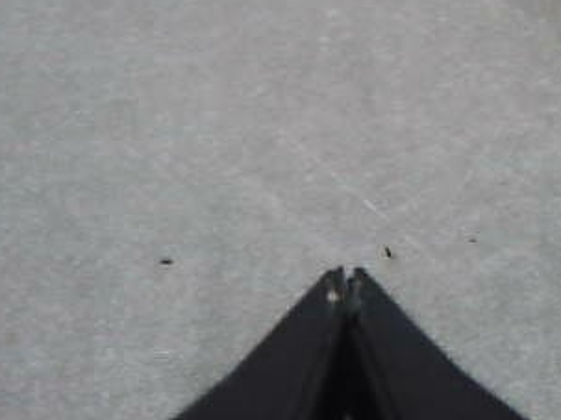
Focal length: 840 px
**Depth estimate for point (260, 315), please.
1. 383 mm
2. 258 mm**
2

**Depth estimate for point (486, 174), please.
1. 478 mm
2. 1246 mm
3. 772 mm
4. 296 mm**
4

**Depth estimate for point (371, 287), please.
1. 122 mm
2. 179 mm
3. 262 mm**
1

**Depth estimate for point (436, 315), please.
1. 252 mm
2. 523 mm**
1

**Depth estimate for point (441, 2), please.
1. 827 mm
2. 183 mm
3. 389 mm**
3

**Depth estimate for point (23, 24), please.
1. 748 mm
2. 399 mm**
2

